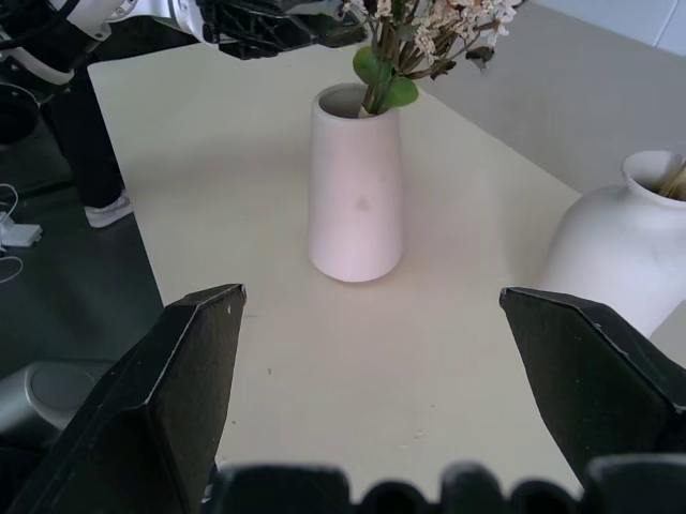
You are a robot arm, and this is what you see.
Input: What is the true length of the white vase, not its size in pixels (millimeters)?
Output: Maybe 148 millimetres.
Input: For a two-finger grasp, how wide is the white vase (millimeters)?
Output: My estimate is 68 millimetres.
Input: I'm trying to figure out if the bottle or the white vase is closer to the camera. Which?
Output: Closer: the bottle
